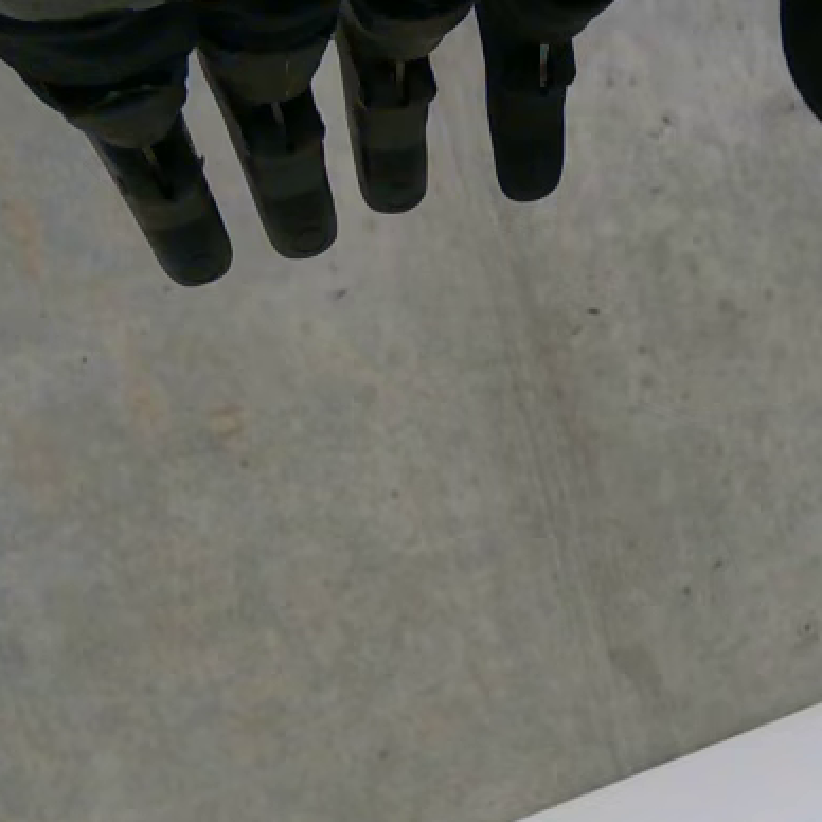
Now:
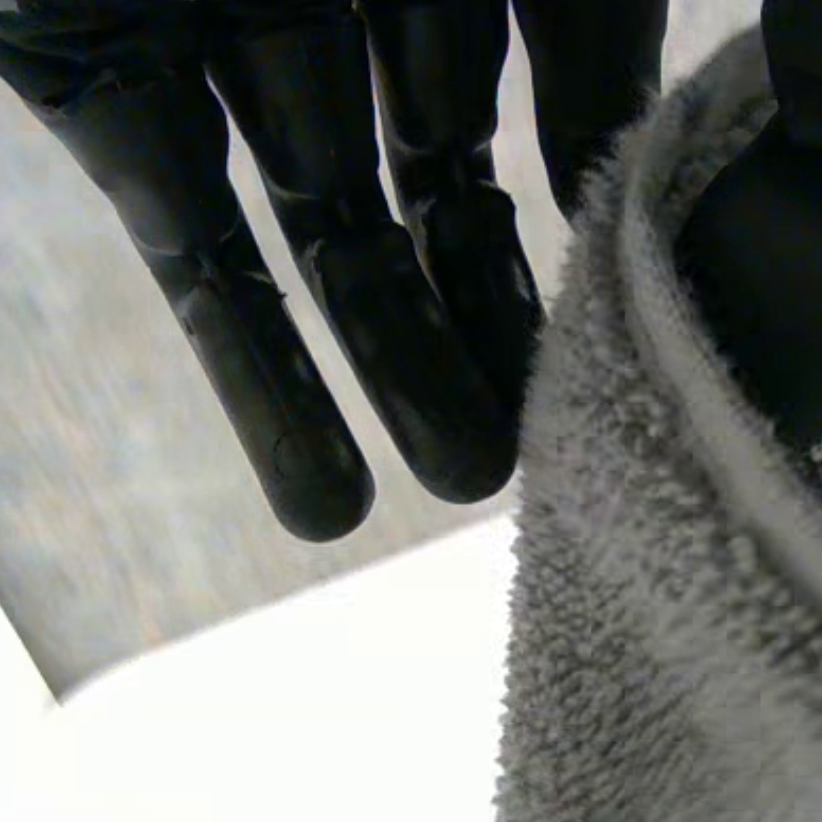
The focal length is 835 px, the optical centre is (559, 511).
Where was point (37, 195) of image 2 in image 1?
[37, 552]
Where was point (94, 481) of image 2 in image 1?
[54, 812]
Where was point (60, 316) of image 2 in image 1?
[43, 657]
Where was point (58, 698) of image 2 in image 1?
out of view
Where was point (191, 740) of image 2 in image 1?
out of view
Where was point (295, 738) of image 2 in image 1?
out of view
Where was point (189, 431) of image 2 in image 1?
[154, 762]
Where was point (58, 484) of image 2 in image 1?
[18, 814]
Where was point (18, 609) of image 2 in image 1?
out of view
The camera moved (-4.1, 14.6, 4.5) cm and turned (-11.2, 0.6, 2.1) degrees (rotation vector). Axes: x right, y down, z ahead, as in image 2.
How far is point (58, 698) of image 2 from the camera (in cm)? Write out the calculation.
Match in image 1: out of view, so can't triangulate
Depth by eye ≈ 65.7 cm
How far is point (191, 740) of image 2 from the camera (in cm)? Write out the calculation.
Match in image 1: out of view, so can't triangulate
Depth by eye ≈ 53.9 cm
